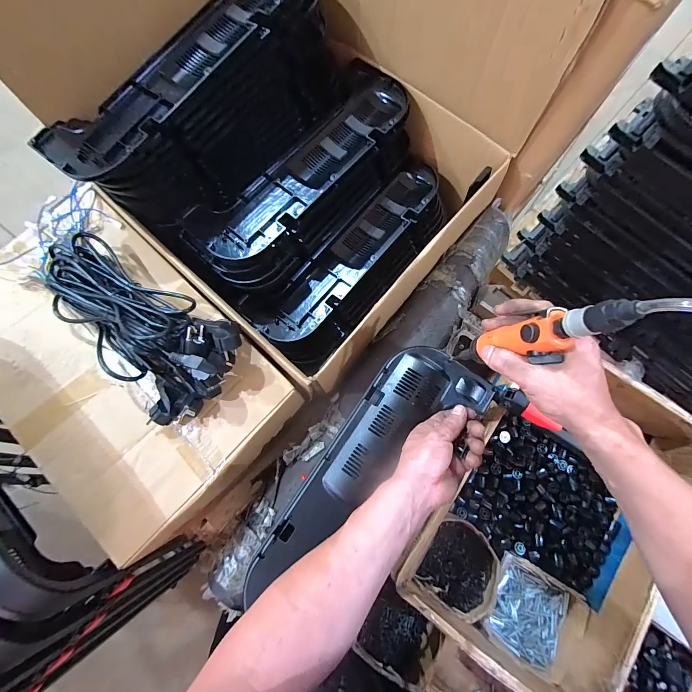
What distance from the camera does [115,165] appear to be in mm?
462

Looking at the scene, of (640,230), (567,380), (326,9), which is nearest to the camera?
(567,380)

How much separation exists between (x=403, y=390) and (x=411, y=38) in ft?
1.935

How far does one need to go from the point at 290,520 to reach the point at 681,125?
3.872ft

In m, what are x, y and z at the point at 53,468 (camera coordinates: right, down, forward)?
(-0.433, 0.181, 0.489)

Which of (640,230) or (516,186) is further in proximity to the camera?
(640,230)

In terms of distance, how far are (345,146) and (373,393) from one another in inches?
17.95

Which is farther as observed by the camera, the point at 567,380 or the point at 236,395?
the point at 236,395

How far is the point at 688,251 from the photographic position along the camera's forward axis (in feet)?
3.108

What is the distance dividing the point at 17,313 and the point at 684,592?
899mm

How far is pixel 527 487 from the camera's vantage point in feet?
2.135

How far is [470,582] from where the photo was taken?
1.985 ft

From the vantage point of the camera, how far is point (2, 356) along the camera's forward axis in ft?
1.713

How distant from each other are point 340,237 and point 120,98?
39.1 cm

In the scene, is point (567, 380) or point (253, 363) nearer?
point (567, 380)

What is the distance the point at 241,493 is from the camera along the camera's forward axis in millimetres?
707

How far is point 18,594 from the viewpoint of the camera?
1.243ft

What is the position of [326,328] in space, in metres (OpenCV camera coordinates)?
(-0.038, -0.033, 0.638)

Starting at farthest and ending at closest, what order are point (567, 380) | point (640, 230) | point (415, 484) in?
point (640, 230), point (415, 484), point (567, 380)

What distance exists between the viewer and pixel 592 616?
56.3 cm

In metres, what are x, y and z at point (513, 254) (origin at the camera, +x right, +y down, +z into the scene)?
(0.722, -0.395, 1.429)

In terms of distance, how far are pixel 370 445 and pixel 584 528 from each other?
47.6 centimetres

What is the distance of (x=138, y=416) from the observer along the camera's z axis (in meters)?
0.510
